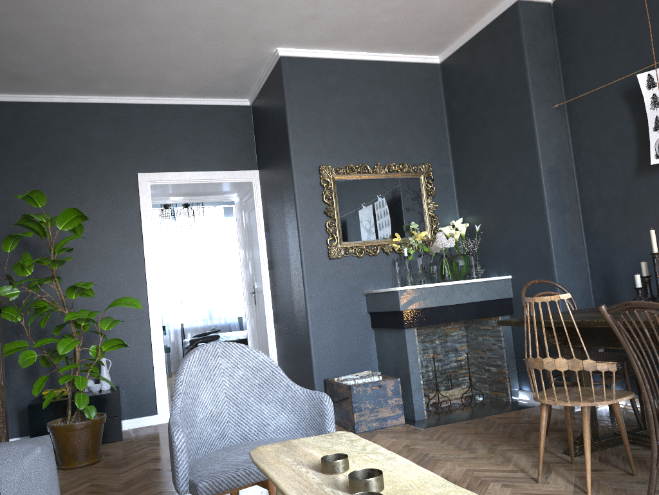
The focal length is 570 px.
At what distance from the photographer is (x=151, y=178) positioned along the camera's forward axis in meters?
5.28

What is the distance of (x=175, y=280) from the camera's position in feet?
31.9

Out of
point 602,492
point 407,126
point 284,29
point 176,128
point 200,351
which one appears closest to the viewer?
point 200,351

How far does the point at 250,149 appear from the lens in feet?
18.6

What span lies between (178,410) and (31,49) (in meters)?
3.44

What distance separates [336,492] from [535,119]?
3.58 meters

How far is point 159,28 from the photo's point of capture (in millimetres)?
4113

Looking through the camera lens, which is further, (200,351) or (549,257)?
(549,257)

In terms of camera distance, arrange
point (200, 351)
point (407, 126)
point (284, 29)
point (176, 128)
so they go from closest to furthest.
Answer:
point (200, 351) → point (284, 29) → point (407, 126) → point (176, 128)

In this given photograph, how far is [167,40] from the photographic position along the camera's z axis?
4306 mm

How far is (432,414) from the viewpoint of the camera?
168 inches

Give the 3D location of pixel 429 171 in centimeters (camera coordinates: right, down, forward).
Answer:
(88, -74, 499)

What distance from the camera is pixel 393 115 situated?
4.96 metres

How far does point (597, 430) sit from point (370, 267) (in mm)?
2187

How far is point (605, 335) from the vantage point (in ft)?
8.98

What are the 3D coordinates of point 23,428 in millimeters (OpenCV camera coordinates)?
(-2548, 1432, 4751)

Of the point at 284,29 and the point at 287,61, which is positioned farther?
the point at 287,61

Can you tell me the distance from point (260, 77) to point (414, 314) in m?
2.60

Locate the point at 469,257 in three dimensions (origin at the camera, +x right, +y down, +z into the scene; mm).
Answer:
(1128, 7, 4598)

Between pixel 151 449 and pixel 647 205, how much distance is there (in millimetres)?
3755

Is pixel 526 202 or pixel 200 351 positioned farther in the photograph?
pixel 526 202

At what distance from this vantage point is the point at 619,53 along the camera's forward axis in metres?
3.73

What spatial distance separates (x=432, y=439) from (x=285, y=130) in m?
2.64
